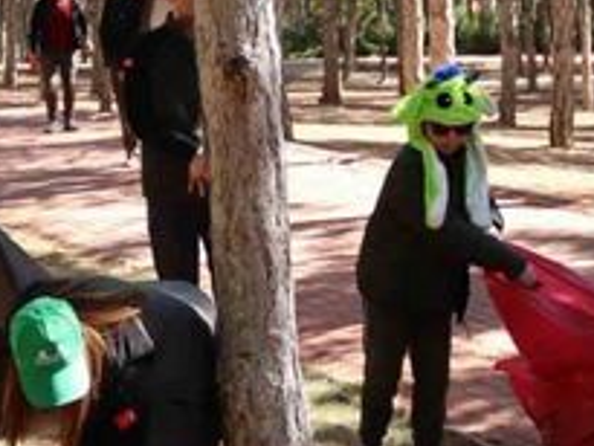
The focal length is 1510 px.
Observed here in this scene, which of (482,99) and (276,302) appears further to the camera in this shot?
(482,99)

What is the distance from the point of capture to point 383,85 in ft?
108

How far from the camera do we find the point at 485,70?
38.3 m

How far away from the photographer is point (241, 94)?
3.71 m

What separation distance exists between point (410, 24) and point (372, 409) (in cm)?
1251

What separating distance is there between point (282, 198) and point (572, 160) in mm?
12451

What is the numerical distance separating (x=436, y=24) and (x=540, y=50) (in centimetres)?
4093

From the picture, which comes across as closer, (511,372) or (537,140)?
(511,372)

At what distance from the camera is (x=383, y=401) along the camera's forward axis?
4823mm

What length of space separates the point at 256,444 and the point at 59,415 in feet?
1.84

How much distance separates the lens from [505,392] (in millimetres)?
6042

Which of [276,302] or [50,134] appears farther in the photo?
[50,134]

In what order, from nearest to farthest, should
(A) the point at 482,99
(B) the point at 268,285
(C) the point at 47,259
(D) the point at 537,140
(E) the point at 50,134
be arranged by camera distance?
(B) the point at 268,285, (A) the point at 482,99, (C) the point at 47,259, (E) the point at 50,134, (D) the point at 537,140

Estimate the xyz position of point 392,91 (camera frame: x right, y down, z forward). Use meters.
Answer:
(1.92, -2.68, 30.89)

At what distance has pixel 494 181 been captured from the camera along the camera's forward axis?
1269 centimetres

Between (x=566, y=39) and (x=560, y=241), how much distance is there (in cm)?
854

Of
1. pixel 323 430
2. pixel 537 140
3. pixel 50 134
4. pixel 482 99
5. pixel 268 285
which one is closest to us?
pixel 268 285

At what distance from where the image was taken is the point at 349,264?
8.56 meters

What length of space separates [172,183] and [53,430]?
7.89 feet

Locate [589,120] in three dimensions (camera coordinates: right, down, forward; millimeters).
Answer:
(4623, -1656, 24662)

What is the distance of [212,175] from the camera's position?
12.5 feet

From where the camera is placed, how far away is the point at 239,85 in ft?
12.1

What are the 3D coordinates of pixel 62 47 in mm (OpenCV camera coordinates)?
(-2373, -1776, 15078)
